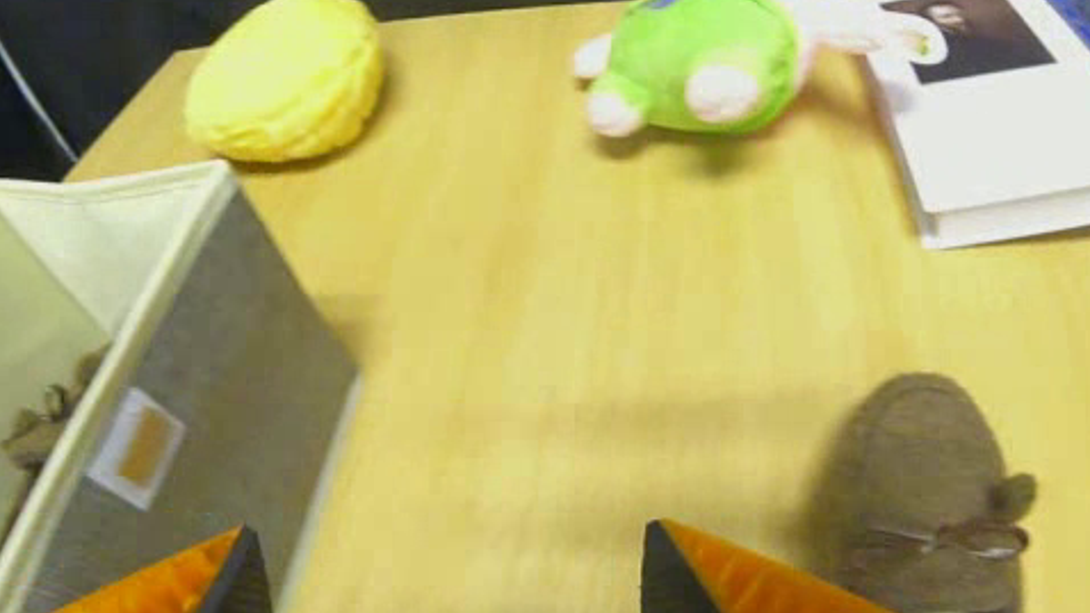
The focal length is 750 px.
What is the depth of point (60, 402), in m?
0.392
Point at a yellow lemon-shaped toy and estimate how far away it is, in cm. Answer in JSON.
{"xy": [281, 92], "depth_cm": 52.0}
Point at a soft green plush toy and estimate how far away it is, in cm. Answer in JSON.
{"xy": [696, 62], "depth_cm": 41.1}
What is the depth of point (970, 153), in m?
0.361
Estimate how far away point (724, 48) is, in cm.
40.3
